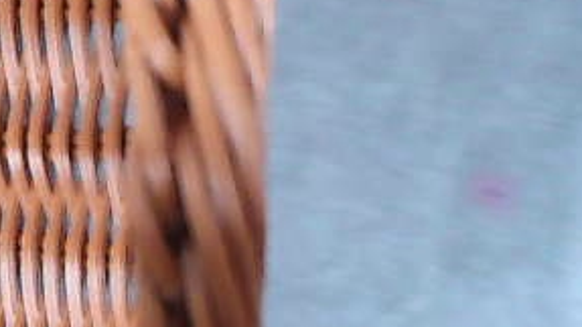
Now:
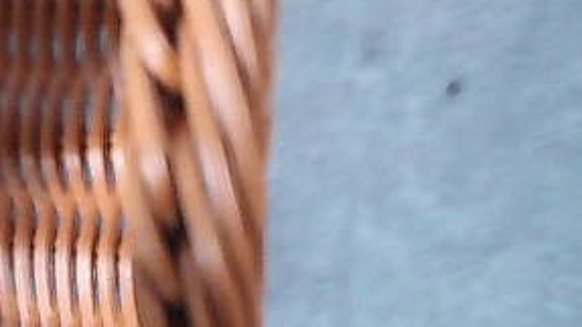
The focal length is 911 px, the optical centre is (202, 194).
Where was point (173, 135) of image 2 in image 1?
moved
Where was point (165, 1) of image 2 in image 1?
moved
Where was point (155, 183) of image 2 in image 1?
moved
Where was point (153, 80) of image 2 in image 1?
moved
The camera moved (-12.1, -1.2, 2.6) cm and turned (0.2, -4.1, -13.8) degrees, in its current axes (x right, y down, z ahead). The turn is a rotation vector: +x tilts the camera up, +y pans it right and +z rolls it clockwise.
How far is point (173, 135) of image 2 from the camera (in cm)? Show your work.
Same point in image 1: it moved, so can't triangulate
Estimated depth ≈ 9.0 cm
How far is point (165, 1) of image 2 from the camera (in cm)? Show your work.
Same point in image 1: it moved, so can't triangulate
Estimated depth ≈ 8.8 cm
